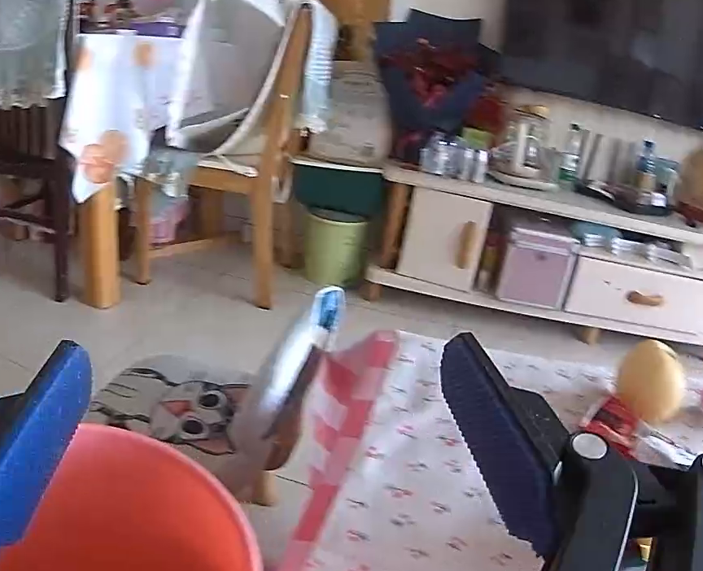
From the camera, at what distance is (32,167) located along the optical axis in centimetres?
114.6

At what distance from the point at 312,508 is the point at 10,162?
4.438 ft

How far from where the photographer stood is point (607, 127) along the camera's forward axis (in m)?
1.555

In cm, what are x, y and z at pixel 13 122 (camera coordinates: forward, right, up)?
(110.0, -93.4, 43.5)

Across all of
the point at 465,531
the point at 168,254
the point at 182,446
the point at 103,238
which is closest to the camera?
the point at 465,531

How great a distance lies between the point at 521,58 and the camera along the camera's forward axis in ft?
4.871

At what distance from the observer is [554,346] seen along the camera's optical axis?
1.510m

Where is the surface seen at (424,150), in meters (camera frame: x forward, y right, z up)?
(1.431, 0.223, 0.392)

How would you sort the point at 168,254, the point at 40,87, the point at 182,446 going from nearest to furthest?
the point at 182,446 < the point at 40,87 < the point at 168,254

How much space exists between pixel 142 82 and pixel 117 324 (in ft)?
2.186

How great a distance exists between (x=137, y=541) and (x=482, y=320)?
1447 millimetres

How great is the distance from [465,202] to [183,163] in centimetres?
83.2

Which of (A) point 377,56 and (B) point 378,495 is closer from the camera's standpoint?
(B) point 378,495

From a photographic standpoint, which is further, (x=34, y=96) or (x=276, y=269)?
(x=276, y=269)

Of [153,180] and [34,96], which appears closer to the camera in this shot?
[34,96]

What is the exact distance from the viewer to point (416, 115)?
1.462 metres

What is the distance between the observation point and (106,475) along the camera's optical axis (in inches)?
10.86

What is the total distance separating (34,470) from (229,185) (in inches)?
53.53

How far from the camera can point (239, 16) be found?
1.247m

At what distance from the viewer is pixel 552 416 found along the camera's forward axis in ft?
0.300

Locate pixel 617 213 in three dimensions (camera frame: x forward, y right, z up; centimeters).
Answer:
(142.3, 86.0, 19.3)

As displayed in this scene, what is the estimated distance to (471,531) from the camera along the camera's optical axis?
31.1cm

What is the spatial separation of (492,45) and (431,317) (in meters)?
0.932
